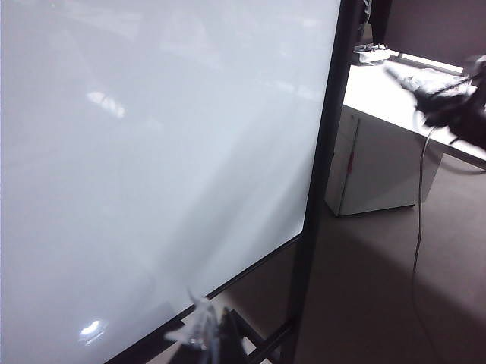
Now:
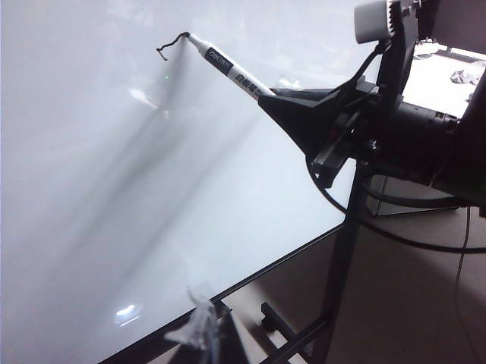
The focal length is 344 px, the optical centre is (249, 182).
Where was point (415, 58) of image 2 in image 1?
[367, 64]
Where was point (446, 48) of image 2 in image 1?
[397, 54]
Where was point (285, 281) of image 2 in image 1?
[253, 286]
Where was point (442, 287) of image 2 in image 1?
[400, 282]
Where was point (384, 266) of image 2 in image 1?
[347, 265]
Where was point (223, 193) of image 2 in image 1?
[178, 219]
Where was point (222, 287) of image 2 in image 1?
[183, 307]
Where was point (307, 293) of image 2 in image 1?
[274, 297]
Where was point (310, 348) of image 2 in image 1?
[278, 352]
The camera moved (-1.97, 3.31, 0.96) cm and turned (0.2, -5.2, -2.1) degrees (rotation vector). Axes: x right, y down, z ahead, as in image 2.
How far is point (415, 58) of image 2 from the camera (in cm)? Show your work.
In image 1: (367, 64)
Lens distortion: small
Without the rotation = (367, 64) rotated by (-0.2, 5.2, 2.1) degrees = (407, 66)
Shift in x = 407 - 415 = -8 px, too small to triangulate
Depth by eye ~ 152.2 cm
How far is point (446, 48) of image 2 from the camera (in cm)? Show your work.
In image 1: (397, 54)
Lens distortion: small
Without the rotation = (397, 54) rotated by (-0.2, 5.2, 2.1) degrees = (440, 56)
Shift in y = 56 - 48 = 8 px, too small to triangulate
Depth by eye ~ 162.1 cm
